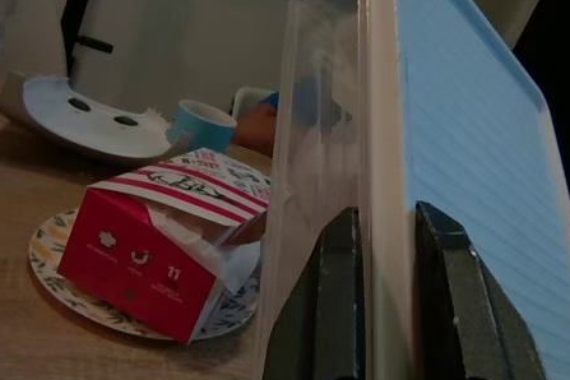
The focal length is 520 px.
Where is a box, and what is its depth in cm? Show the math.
Location: (135, 256)
Edges: (87, 191), (218, 257)
Apparent size = √((218 − 87)² + (257 − 191)²) = 147 px
Real size ≈ 10.6 cm
Depth = focal length × real size ÷ apparent size = 520 × 10.6 ÷ 147 = 37.5 cm
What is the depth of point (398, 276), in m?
0.093
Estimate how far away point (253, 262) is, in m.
0.415
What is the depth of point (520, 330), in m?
0.074
